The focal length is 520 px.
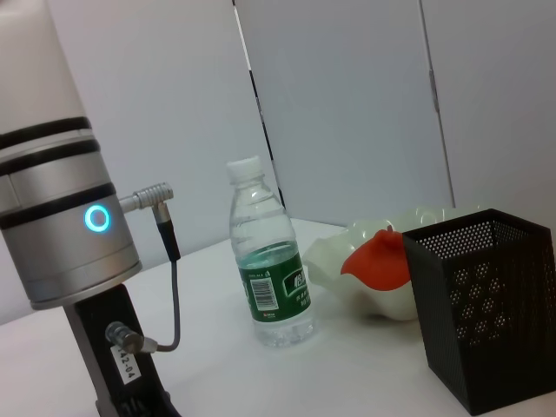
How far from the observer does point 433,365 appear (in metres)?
0.40

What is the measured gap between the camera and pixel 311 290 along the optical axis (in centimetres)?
61.6

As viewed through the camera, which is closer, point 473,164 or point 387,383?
point 387,383

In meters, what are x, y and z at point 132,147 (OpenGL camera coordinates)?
(-0.245, 0.101, -0.855)

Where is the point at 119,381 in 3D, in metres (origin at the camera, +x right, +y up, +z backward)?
(-0.107, -0.112, -0.345)

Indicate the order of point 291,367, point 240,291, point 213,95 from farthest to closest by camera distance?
point 213,95
point 240,291
point 291,367

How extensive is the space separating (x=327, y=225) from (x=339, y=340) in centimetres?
39.8

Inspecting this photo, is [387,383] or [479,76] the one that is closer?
[387,383]

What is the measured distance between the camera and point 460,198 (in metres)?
0.62

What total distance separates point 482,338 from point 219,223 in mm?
652

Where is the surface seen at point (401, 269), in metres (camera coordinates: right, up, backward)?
(0.107, -0.054, -0.479)

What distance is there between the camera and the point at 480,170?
581 mm

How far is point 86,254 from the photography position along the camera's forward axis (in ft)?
1.00

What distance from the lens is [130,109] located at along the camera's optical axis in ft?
2.78

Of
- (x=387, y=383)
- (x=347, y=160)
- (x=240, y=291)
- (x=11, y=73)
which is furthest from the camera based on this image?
(x=347, y=160)

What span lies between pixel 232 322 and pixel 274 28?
478 mm

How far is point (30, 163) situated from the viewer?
0.965 feet

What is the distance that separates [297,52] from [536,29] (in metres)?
0.39

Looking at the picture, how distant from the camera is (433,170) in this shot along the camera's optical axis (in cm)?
64.0

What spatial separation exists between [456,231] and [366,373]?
0.438 feet

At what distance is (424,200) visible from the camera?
0.67 meters

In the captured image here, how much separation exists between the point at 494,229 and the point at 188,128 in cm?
60.9

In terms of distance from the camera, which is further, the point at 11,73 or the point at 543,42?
the point at 543,42
